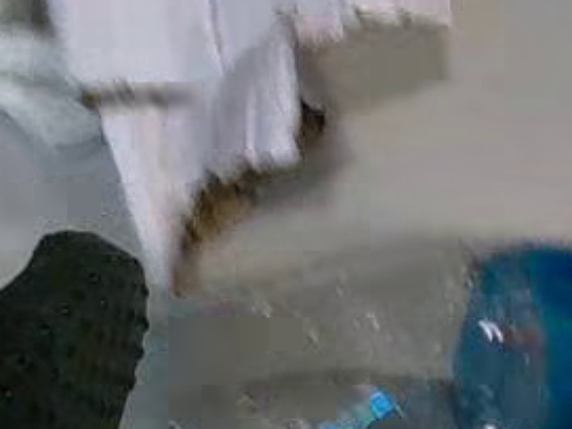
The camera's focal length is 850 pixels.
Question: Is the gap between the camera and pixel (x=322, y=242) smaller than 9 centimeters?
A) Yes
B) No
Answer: B)

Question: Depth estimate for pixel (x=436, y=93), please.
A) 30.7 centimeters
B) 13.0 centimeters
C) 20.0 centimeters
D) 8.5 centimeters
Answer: C)

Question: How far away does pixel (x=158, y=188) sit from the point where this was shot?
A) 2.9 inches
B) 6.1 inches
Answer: B)

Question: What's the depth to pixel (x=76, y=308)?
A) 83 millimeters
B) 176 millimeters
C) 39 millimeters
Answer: A)

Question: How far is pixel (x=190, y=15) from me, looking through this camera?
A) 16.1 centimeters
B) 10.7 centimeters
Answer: A)

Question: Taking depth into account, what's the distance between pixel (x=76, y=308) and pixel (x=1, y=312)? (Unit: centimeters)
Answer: 0.7 centimeters

